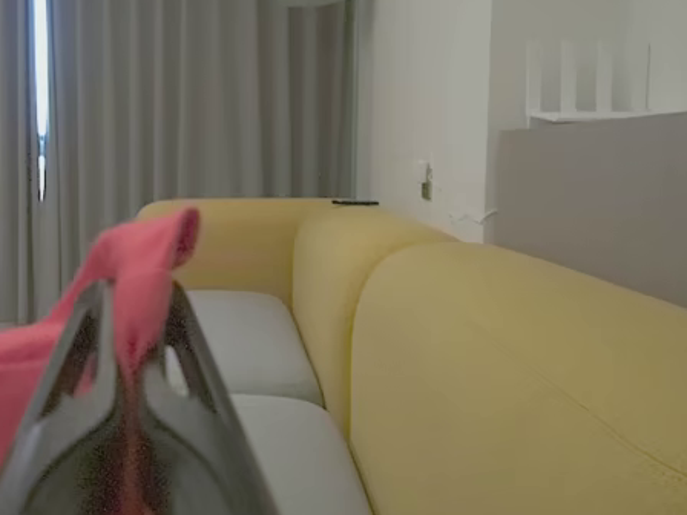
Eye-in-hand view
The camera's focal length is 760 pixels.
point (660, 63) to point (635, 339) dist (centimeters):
103
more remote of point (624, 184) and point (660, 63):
point (660, 63)
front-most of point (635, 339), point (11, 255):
point (635, 339)
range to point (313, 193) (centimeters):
359
